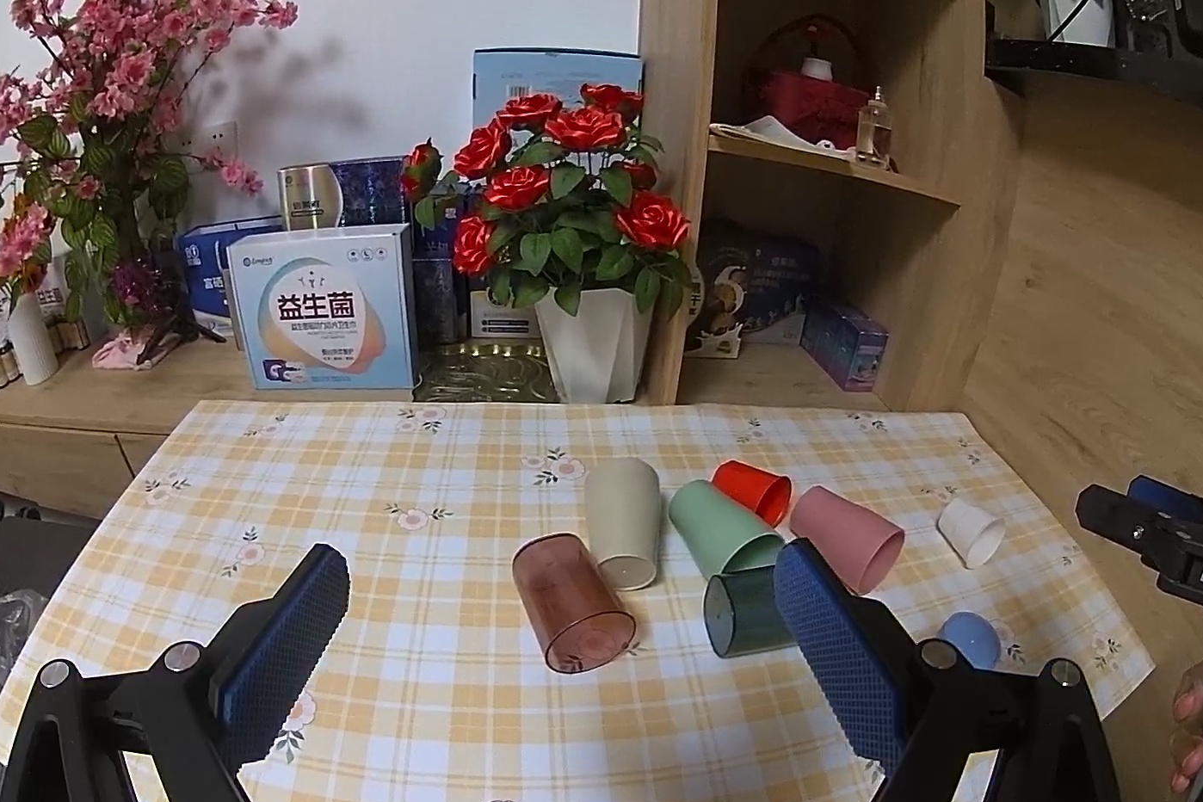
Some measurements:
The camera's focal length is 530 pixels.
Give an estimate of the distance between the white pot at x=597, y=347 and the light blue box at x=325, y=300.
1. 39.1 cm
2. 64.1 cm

1.

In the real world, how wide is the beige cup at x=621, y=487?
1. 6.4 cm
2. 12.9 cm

1.

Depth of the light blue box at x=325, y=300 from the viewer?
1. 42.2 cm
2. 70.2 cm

2.

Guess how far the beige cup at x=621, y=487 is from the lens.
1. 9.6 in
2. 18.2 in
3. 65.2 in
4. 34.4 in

2.

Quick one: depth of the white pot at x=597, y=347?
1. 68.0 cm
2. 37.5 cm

1.

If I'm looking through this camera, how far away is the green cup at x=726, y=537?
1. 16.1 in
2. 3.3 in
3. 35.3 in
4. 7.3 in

1.

